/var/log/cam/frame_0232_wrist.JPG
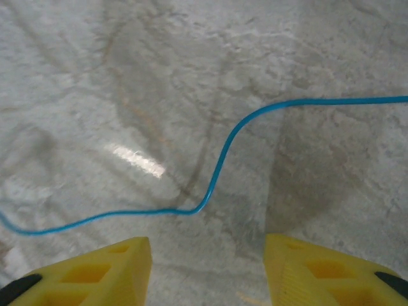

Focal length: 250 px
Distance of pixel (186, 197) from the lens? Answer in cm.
10.1 cm.
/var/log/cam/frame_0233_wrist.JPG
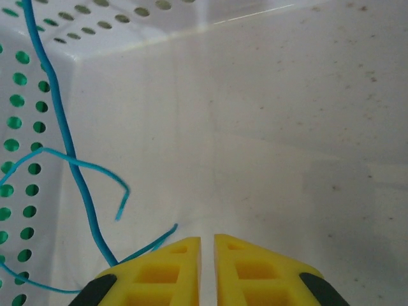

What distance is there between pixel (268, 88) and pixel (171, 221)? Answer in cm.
8.7 cm.
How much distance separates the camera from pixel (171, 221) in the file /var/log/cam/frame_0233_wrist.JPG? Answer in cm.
13.9 cm.
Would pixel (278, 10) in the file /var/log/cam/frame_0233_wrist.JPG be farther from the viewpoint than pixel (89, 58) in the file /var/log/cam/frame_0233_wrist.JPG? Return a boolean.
False
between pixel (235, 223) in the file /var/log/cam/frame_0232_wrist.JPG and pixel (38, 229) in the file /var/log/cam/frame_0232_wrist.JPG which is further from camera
Pixel (38, 229) in the file /var/log/cam/frame_0232_wrist.JPG.
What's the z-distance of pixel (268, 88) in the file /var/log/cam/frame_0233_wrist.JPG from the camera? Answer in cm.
11.9 cm.
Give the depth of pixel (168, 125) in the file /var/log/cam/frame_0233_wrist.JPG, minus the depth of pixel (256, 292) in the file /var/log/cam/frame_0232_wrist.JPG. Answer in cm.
4.3 cm.
